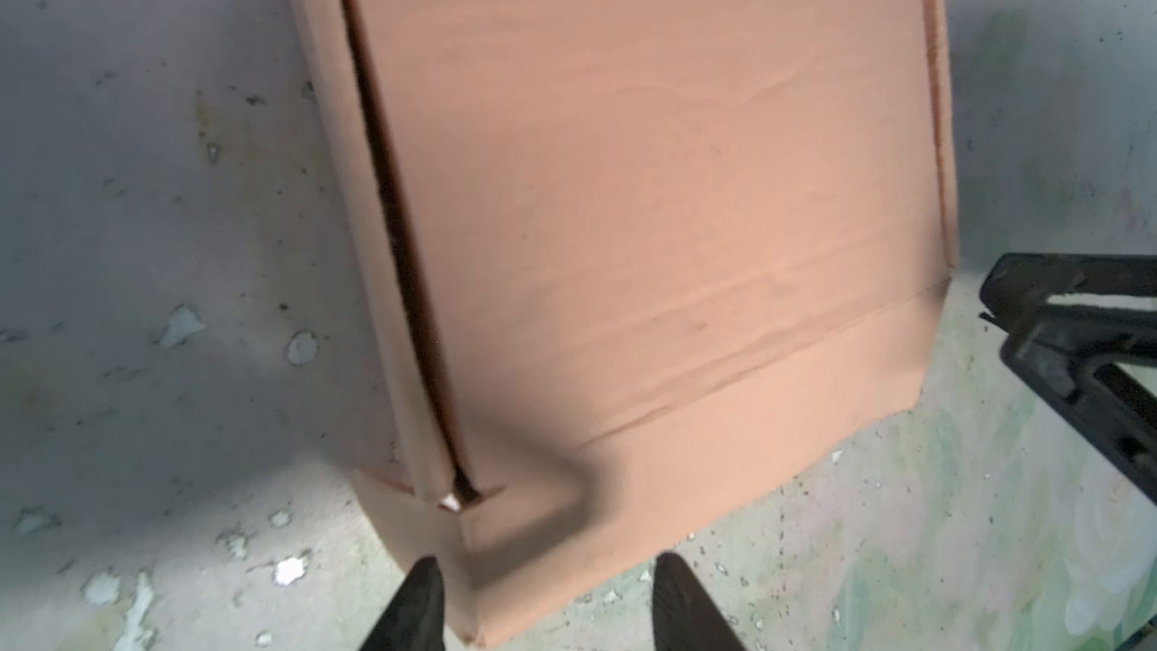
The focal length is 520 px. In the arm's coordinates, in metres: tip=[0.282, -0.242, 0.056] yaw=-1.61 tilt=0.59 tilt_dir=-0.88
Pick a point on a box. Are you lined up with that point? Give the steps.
Box: pixel (624, 34)
Where the gripper would land: (528, 564)
Gap right in the image ≈ 0.021 m
Gap up in the image ≈ 0.093 m
Image right, in the arm's axes = (cos(yaw), sin(yaw)) = (cos(-1.61), sin(-1.61)) = (-0.039, -0.999)
Image up, in the arm's axes = (-sin(yaw), cos(yaw)) = (0.999, -0.039)
Move = gap right × image right + gap up × image up = 0.021 × (-0.039, -0.999) + 0.093 × (0.999, -0.039) = (0.092, -0.025) m
New position = tip + move = (0.282, -0.242) + (0.092, -0.025) = (0.374, -0.267) m
Distance to move = √(0.092² + (-0.025)²) = 0.095 m
Lined up (within 0.02 m)? 0.095 ≥ 0.02, so no
